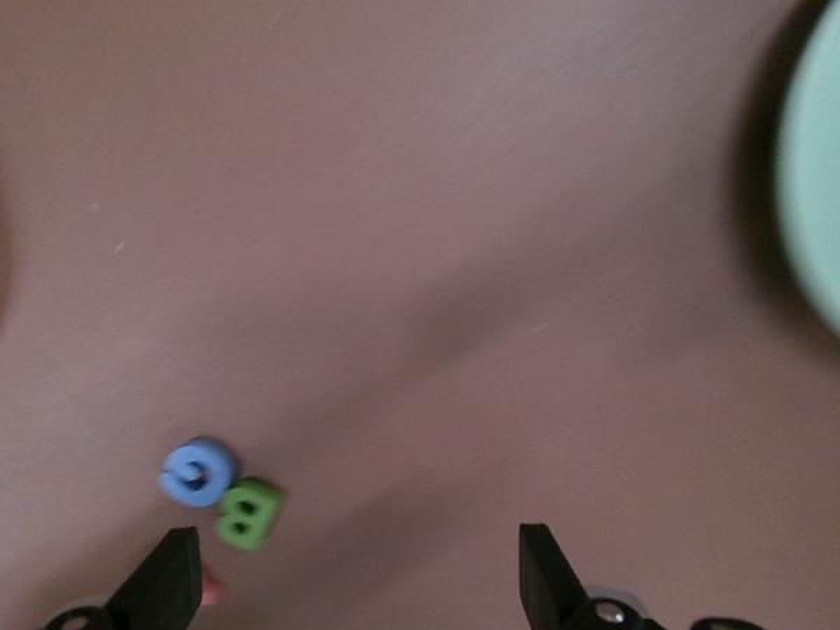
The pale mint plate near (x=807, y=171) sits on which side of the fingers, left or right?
right
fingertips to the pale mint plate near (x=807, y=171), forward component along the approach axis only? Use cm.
7 cm
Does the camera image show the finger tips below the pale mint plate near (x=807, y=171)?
yes
